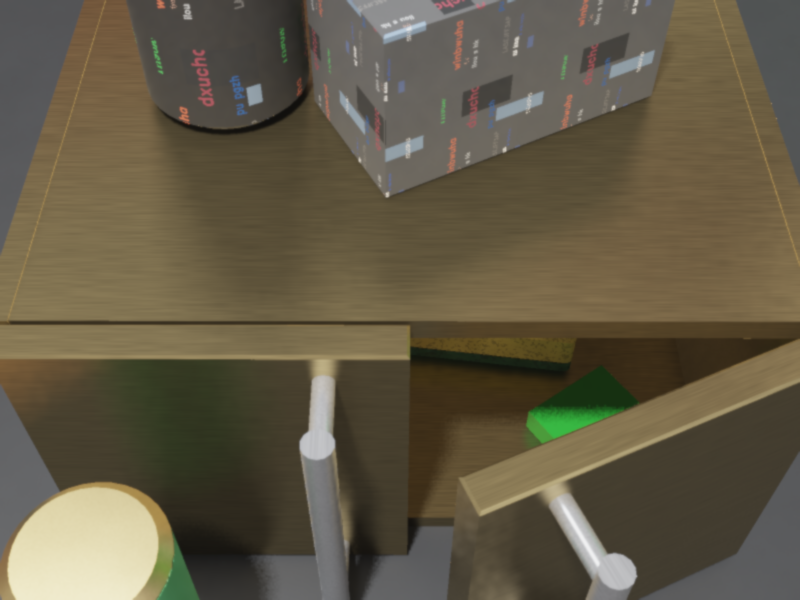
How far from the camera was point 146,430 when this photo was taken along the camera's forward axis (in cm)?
36.6

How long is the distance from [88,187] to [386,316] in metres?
0.128

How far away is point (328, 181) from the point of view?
0.380 metres

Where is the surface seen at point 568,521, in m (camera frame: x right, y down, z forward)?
(0.051, 0.067, 0.306)

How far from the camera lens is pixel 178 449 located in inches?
14.81

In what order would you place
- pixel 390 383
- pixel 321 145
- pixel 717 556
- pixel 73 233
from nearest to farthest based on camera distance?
pixel 390 383 < pixel 73 233 < pixel 321 145 < pixel 717 556

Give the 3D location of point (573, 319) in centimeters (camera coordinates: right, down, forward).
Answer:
(5.8, 0.7, 34.0)

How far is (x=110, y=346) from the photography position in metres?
0.332

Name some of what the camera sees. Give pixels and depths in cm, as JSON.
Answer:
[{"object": "block", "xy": [580, 405], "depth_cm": 47.3}]

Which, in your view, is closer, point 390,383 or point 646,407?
point 646,407

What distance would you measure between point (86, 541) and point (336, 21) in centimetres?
19.1

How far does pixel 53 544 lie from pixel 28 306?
0.082 meters

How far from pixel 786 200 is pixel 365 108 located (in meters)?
0.159

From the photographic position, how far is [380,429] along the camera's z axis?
36.5 centimetres

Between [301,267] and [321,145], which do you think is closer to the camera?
[301,267]

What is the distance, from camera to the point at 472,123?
36.8 centimetres

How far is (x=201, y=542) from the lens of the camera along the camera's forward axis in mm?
438

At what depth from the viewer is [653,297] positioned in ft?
1.133
